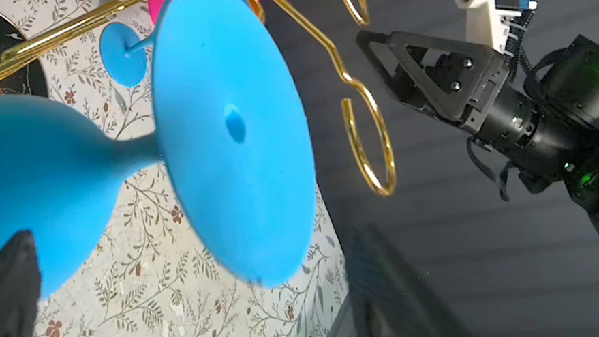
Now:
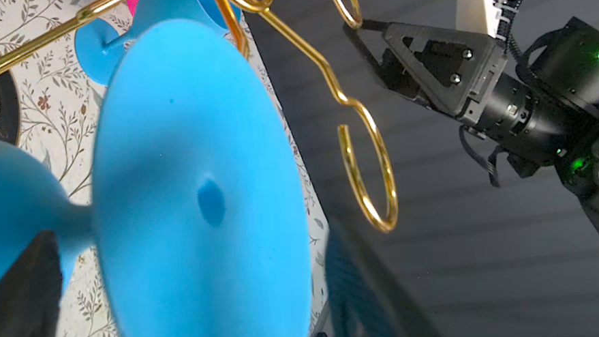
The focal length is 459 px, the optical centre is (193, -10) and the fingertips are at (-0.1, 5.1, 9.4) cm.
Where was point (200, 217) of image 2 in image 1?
[227, 135]
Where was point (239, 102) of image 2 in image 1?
[255, 53]
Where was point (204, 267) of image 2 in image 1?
[231, 170]
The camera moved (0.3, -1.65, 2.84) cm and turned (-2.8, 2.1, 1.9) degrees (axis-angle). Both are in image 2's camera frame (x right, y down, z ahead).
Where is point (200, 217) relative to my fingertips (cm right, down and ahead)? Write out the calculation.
Same point in image 1: (227, 135)
Lens distortion: small
Without the rotation = (227, 135) rotated by (2.8, -2.1, -1.9) degrees = (214, 109)
Parallax in y = 109 - 217 = -108 px
Pixels from centre = 109 - (-10) = 119 px
Depth = (focal length * move down - pixels from centre * move ahead) / parallax = (459 * (-1.65) - 119 * 2.84) / (-108) = (-757.35 - 337.96) / (-108) = -1095.31 / (-108) = 10.1 cm
Right of the camera ≈ 0.2 cm
Down from the camera ≈ 4.7 cm
Offset = (right, down, depth) - fingertips = (0.2, 4.7, 10.1) - (-0.1, 5.1, 9.4) = (0.3, -0.4, 0.7) cm
If I closed now, would that point be between the fingertips? maybe
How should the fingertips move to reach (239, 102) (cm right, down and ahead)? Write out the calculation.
Same point in image 1: (255, 53)
Lens distortion: small
Without the rotation = (255, 53) rotated by (2.8, -2.1, -1.9) degrees = (239, 28)
Parallax in y = 28 - 102 = -74 px
Pixels from centre = 28 - (-10) = 38 px
Depth = (focal length * move down - pixels from centre * move ahead) / parallax = (459 * (-1.65) - 38 * 2.84) / (-74) = (-757.35 - 107.92) / (-74) = -865.27 / (-74) = 11.7 cm
Right of the camera ≈ 1.2 cm
Down from the camera ≈ 2.7 cm
Offset = (right, down, depth) - fingertips = (1.2, 2.7, 11.7) - (-0.1, 5.1, 9.4) = (1.3, -2.4, 2.3) cm
If I closed now, would that point be between the fingertips? no
